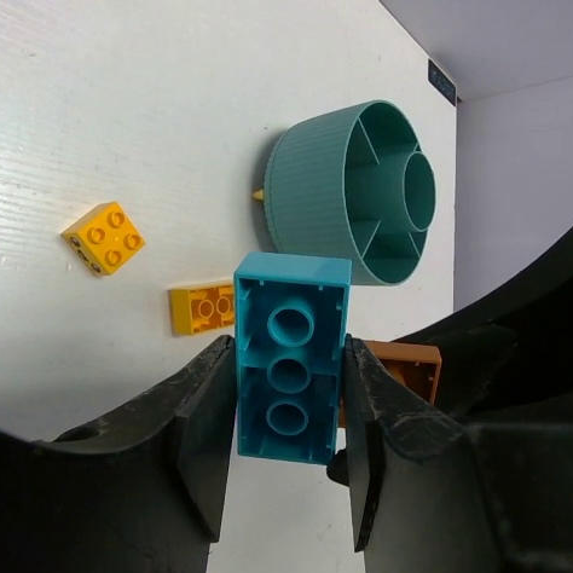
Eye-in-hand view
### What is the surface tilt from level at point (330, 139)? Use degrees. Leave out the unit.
89

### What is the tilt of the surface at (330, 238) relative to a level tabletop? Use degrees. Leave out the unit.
89

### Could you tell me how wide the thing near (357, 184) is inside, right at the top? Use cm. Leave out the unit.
6

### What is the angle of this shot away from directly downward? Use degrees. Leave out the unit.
50

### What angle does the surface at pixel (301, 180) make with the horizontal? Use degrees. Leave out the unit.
87

